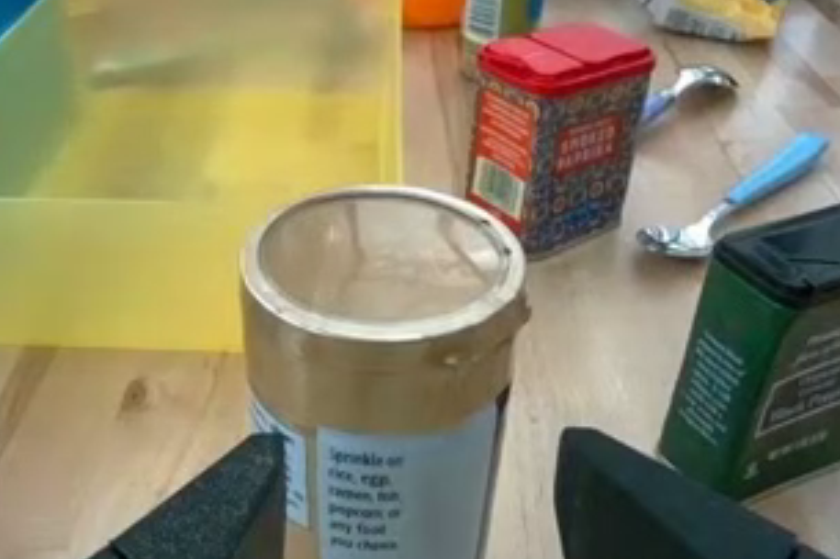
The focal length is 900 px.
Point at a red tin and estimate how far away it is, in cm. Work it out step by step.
Location: (554, 139)
Endpoints: (549, 250), (569, 25)
Span in pixels = sqrt((569 - 549)^2 + (250 - 25)^2) = 226 px
True span: about 9.3 cm
Depth = focal length * true span / span in pixels = 900 * 9.3 / 226 = 37.0 cm
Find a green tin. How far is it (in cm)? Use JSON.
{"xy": [794, 345], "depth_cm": 23.7}
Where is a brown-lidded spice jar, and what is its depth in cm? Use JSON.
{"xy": [386, 428], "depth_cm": 17.4}
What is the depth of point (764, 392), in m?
0.245
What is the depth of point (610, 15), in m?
0.638
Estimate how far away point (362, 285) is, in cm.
17.9
